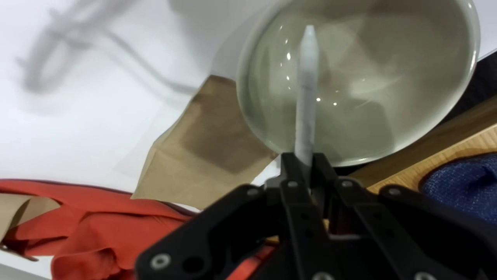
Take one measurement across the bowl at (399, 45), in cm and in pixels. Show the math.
Real size ≈ 13.4 cm
Opposite edges: (237, 83), (468, 83)
Apparent size = 468 − 237 = 231 px
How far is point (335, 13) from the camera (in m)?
0.19
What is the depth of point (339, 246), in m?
0.09
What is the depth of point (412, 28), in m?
0.18
